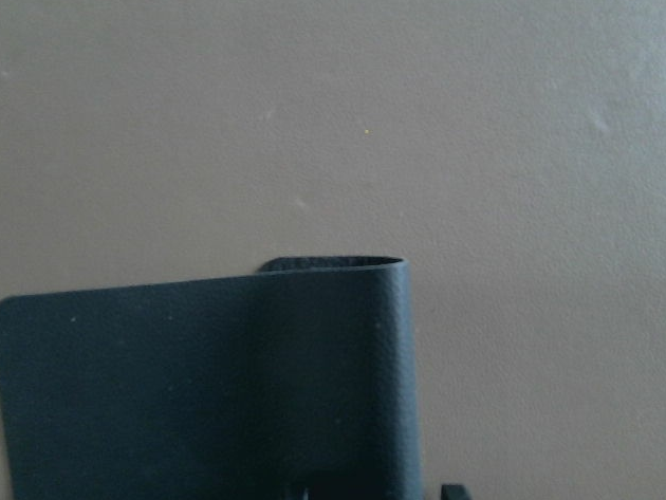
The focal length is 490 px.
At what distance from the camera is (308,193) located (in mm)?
157

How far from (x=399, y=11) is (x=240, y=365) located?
12.3cm

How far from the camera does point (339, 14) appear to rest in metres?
0.152

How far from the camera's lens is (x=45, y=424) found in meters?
0.167

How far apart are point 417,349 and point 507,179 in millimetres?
60

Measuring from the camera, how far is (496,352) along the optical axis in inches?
6.08

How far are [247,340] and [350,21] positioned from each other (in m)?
0.106

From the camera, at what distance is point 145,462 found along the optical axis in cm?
16.2

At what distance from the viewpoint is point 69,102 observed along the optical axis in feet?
0.539

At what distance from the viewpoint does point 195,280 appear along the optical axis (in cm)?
16.2

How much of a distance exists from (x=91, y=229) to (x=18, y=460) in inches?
3.32

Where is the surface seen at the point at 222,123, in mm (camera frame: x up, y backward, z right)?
(41, -159, -36)

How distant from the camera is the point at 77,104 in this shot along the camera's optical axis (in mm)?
164

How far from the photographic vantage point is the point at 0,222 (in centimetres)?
17.0

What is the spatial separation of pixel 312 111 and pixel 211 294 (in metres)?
0.068

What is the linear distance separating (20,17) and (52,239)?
7.6 centimetres

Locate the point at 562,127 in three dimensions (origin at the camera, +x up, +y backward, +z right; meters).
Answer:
(0.037, -0.148, 0.069)

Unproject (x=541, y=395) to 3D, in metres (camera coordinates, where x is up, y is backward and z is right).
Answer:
(-0.046, -0.154, 0.066)
